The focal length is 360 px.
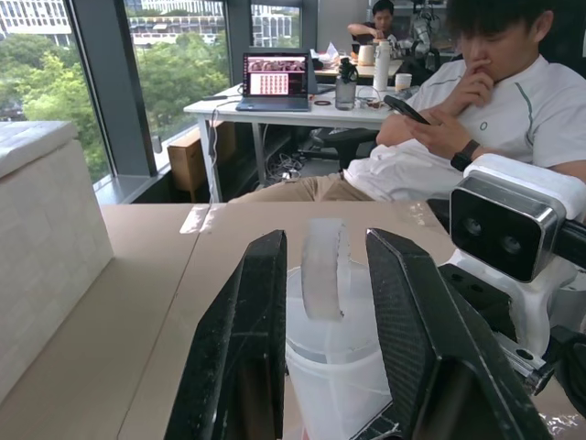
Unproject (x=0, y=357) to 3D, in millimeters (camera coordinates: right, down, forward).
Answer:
(-254, 117, 309)

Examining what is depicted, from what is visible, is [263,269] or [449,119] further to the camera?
[449,119]

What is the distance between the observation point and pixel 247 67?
1.60m

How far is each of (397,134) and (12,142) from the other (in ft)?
3.01

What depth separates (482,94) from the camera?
0.84 m

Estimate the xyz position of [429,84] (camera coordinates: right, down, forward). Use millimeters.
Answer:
(394, -398, 1043)

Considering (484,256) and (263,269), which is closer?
(263,269)

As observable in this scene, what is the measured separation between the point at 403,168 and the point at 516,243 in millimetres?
843

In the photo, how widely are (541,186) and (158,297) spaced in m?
0.39

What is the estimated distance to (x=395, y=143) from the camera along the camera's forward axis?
1.04m

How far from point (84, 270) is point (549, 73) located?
998 mm

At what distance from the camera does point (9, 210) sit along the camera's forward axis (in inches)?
12.71

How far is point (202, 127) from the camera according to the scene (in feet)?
5.09

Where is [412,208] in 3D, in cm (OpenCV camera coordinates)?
(21.0, -2.4, 64.2)

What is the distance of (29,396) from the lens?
1.024 feet

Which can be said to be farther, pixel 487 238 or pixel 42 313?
pixel 42 313

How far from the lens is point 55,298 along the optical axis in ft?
1.24

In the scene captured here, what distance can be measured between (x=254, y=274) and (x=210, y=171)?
1.61 metres

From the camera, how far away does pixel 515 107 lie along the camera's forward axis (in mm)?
822

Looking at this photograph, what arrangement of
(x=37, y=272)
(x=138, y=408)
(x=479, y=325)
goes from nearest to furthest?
(x=479, y=325) < (x=138, y=408) < (x=37, y=272)

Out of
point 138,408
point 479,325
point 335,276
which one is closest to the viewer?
point 479,325

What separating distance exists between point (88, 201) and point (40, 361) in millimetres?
188

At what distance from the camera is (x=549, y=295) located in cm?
17.2
